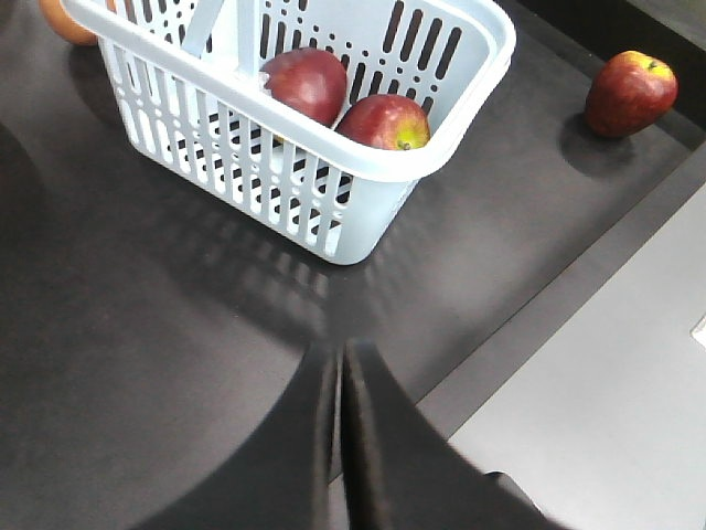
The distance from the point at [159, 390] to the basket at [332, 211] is 6.2 inches.
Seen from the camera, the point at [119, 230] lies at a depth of 15.9 inches.
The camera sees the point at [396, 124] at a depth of 16.2 inches.
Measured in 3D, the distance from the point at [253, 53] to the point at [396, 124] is 4.7 inches.
